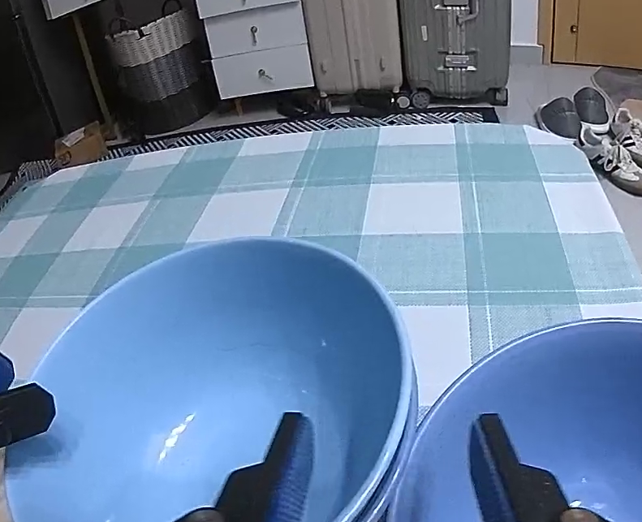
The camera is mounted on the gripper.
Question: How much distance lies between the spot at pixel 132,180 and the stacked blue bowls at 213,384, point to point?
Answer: 40.7 centimeters.

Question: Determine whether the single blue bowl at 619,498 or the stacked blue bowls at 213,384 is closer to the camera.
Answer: The single blue bowl.

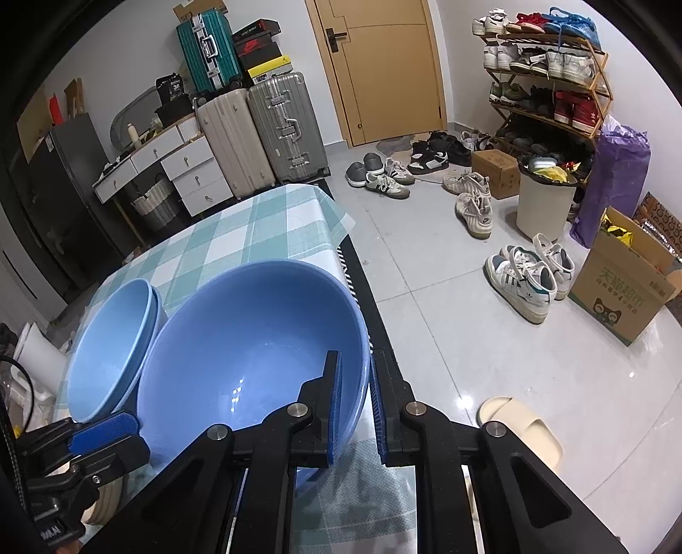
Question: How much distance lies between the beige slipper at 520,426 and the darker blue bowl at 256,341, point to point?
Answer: 64.0 centimeters.

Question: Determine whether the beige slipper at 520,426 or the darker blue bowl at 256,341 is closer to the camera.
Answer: The darker blue bowl.

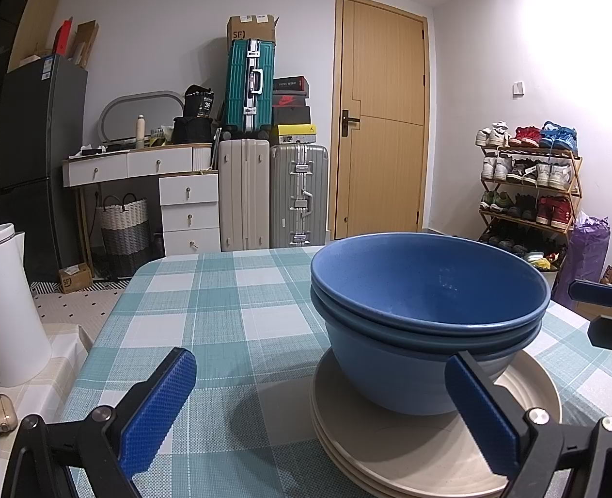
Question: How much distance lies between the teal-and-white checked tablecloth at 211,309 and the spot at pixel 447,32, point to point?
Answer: 378.4 centimeters.

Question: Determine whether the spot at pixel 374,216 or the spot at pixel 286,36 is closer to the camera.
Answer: The spot at pixel 286,36.

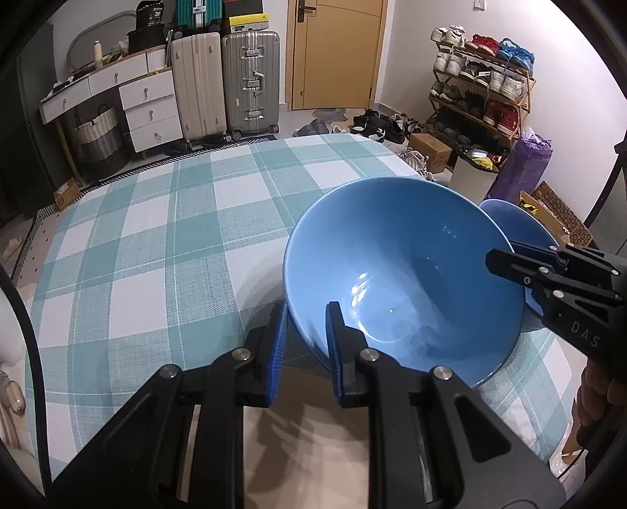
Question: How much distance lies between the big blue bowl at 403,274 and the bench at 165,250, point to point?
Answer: 30.5 centimeters.

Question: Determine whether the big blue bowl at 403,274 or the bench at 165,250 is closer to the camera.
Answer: The big blue bowl.

